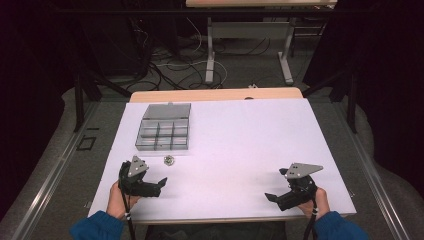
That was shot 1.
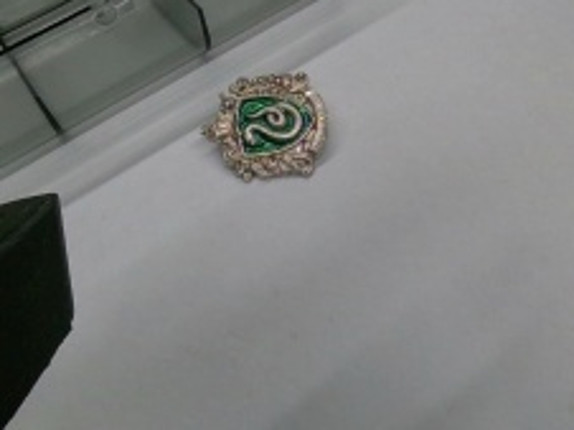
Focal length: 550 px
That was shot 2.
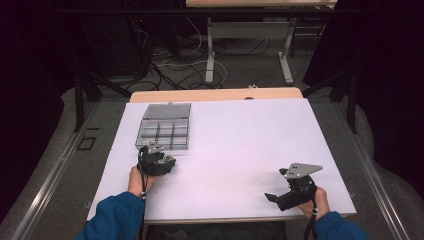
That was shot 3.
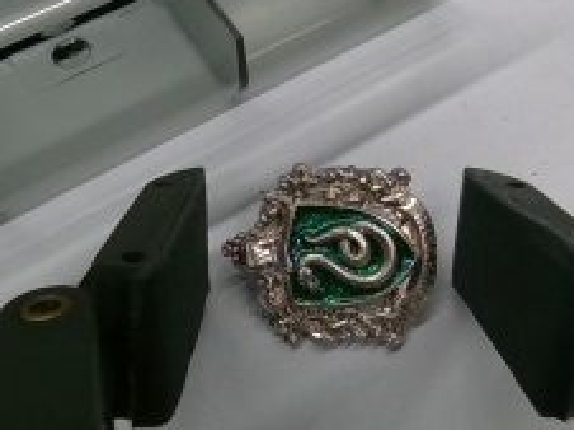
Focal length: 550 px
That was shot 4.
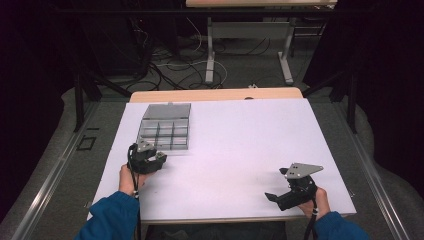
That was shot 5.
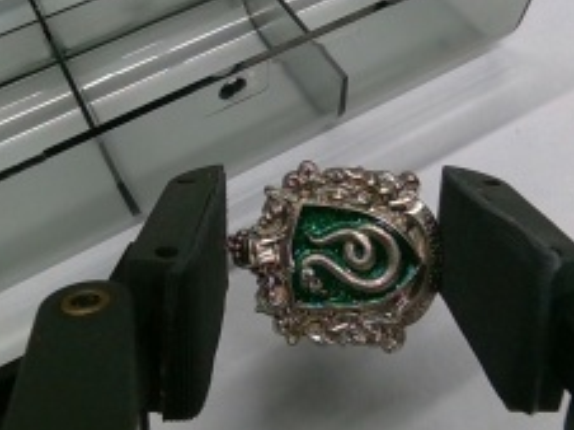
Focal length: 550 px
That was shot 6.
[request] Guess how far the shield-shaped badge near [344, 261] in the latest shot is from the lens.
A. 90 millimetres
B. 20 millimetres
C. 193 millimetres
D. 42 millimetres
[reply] A.
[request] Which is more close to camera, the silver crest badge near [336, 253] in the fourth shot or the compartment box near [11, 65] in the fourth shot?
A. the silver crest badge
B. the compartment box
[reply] B.
